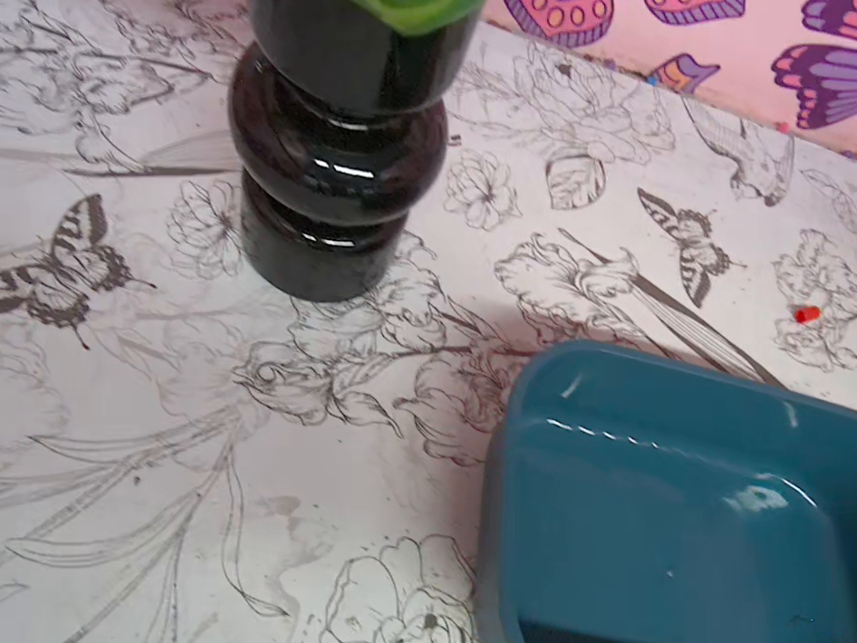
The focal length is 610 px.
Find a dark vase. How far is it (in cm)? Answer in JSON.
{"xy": [334, 99], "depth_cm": 23.3}
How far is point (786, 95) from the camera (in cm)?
52.9
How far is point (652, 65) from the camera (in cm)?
52.0
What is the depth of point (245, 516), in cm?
29.3
